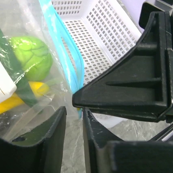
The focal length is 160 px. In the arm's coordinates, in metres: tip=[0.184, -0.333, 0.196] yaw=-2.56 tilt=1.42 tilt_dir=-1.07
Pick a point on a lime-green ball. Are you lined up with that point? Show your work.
Lime-green ball: at (33, 58)
Spot straight below the gripper: (74, 110)
Error right in the image ~ -0.043 m
Error up in the image ~ 0.069 m
Image right, in the arm's axes = (cos(yaw), sin(yaw)) = (cos(-2.56), sin(-2.56)) = (-0.836, -0.549)
Image up, in the arm's axes = (-sin(yaw), cos(yaw)) = (0.549, -0.836)
Move = error right * image right + error up * image up = -0.043 * (-0.836, -0.549) + 0.069 * (0.549, -0.836) = (0.074, -0.034) m
Target = tip + move = (0.184, -0.333) + (0.074, -0.034) = (0.258, -0.367) m
Length of the move = sqrt(0.074**2 + (-0.034)**2) = 0.081 m
Lined up (within 0.02 m)? 0.081 >= 0.02, so no
